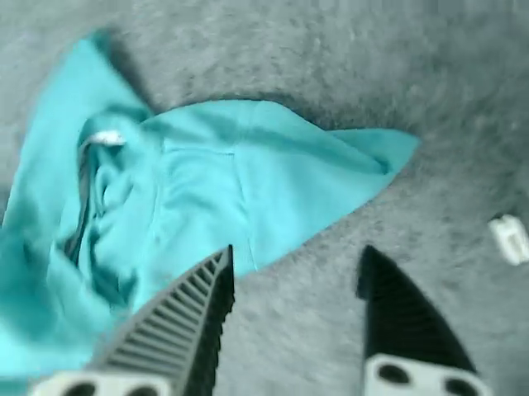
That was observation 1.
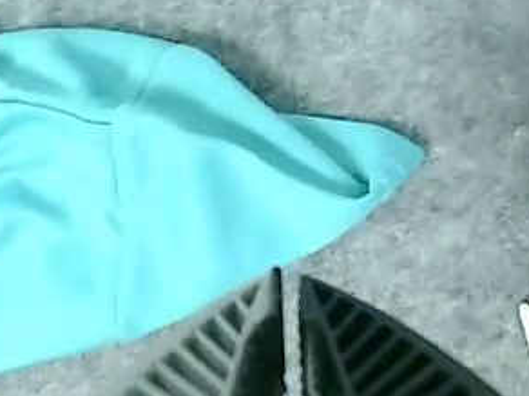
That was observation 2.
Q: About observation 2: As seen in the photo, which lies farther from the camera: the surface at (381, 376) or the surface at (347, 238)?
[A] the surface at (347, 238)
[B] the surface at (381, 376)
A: [A] the surface at (347, 238)
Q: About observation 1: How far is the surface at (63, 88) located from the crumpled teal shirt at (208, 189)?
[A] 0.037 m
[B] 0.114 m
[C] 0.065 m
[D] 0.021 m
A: [B] 0.114 m
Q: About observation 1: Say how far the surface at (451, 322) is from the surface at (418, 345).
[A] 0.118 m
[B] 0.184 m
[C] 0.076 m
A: [A] 0.118 m
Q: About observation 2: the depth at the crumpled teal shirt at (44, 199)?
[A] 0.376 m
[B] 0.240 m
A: [B] 0.240 m
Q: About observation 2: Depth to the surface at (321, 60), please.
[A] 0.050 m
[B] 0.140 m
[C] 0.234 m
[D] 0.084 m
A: [C] 0.234 m
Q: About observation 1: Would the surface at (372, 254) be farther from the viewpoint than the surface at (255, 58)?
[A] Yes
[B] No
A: [B] No
